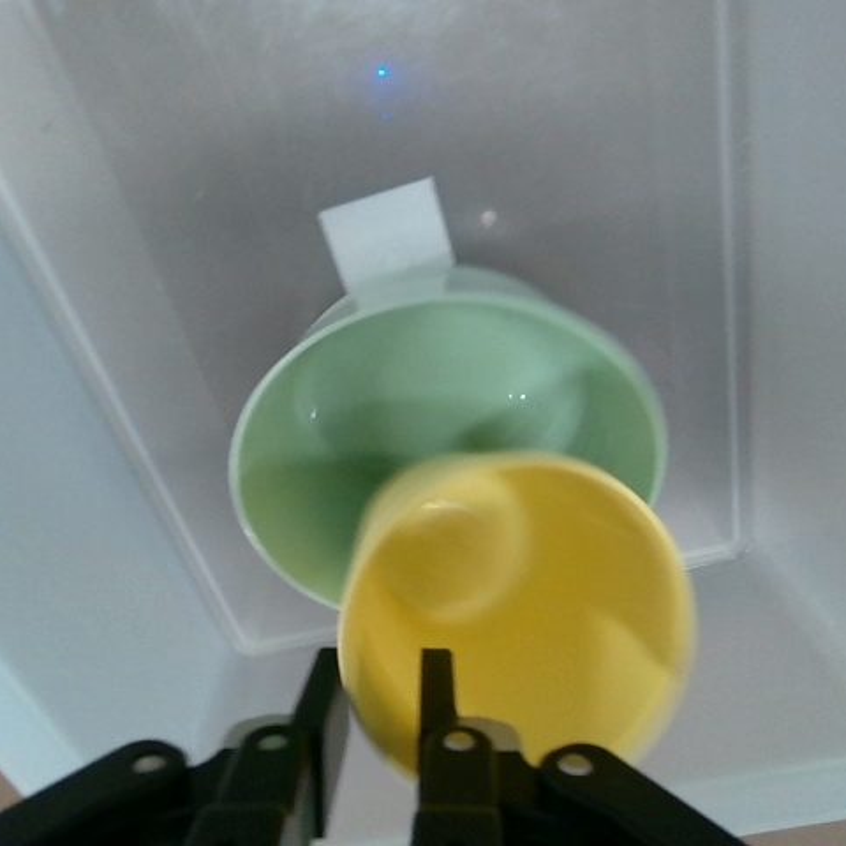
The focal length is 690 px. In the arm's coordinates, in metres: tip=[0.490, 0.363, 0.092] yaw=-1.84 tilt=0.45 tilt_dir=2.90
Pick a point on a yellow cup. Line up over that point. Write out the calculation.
Yellow cup: pixel (519, 607)
Spot straight below the gripper: (386, 626)
Gap right in the picture ≈ 0.037 m
Gap up in the picture ≈ -0.003 m
Picture right, in the arm's axes = (cos(yaw), sin(yaw)) = (cos(-1.84), sin(-1.84)) = (-0.266, -0.964)
Picture up, in the arm's axes = (-sin(yaw), cos(yaw)) = (0.964, -0.266)
Move = gap right * picture right + gap up * picture up = 0.037 * (-0.266, -0.964) + (-0.003) * (0.964, -0.266) = (-0.013, -0.035) m
New position = tip + move = (0.490, 0.363) + (-0.013, -0.035) = (0.477, 0.328) m
Distance to move = sqrt((-0.013)^2 + (-0.035)^2) = 0.037 m
Already lined up (within 0.02 m)? 0.037 >= 0.02, so no
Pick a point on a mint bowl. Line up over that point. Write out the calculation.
Mint bowl: pixel (386, 434)
Spot straight below the gripper: (386, 626)
Gap right in the picture ≈ -0.001 m
Gap up in the picture ≈ 0.017 m
Picture right, in the arm's axes = (cos(yaw), sin(yaw)) = (cos(-1.84), sin(-1.84)) = (-0.266, -0.964)
Picture up, in the arm's axes = (-sin(yaw), cos(yaw)) = (0.964, -0.266)
Move = gap right * picture right + gap up * picture up = -0.001 * (-0.266, -0.964) + 0.017 * (0.964, -0.266) = (0.017, -0.004) m
New position = tip + move = (0.490, 0.363) + (0.017, -0.004) = (0.507, 0.359) m
Distance to move = sqrt(0.017^2 + (-0.004)^2) = 0.017 m
Already lined up (within 0.02 m)? 0.017 < 0.02, so yes
